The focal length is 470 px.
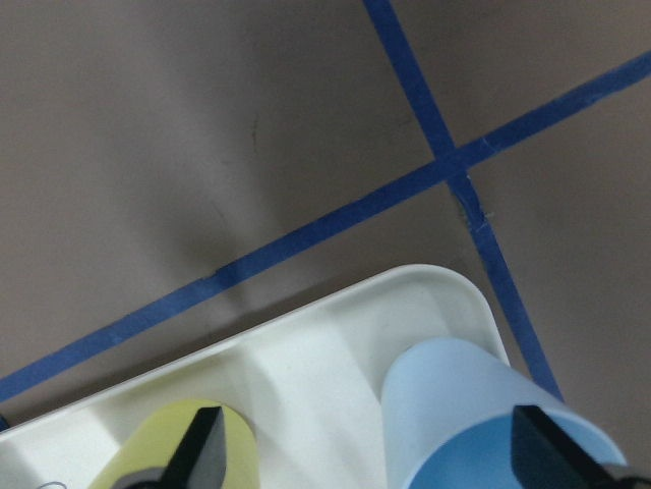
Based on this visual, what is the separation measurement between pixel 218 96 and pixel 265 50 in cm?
2.7

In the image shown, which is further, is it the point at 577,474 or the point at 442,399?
the point at 442,399

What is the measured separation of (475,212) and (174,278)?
0.452ft

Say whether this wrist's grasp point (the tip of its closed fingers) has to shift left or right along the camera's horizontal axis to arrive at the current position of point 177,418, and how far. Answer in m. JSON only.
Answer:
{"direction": "left", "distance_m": 0.076}

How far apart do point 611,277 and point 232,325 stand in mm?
179

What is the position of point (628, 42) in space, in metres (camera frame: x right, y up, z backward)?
(0.129, 0.088, -0.202)

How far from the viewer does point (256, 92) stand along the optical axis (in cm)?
19.6

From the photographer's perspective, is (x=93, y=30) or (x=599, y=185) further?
(x=599, y=185)

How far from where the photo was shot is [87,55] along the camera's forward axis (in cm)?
18.9

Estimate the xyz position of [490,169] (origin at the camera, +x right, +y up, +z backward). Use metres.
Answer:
(0.072, 0.034, -0.209)

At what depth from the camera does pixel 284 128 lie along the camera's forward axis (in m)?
0.200

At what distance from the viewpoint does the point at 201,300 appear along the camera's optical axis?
0.696 feet

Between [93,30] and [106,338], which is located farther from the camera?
[106,338]

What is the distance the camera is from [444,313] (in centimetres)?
21.7

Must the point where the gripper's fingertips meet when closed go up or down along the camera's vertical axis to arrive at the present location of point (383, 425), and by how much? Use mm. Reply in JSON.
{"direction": "down", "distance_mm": 23}

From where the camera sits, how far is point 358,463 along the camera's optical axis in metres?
0.231

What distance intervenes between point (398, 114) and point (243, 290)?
103 millimetres

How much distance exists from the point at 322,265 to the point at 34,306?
0.129 m

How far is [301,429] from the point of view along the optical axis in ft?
0.743

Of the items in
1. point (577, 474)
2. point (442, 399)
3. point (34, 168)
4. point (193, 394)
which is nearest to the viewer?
point (577, 474)

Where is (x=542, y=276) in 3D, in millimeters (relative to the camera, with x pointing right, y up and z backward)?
(100, -14, -220)

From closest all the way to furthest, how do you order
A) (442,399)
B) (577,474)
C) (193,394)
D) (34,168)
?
(577,474) < (442,399) < (34,168) < (193,394)

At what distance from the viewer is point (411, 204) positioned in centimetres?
21.0

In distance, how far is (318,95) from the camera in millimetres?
198

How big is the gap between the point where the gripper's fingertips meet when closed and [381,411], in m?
0.067

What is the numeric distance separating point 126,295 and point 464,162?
16.1 centimetres

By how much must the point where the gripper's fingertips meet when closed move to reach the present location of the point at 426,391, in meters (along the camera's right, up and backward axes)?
(0.026, 0.001, -0.025)
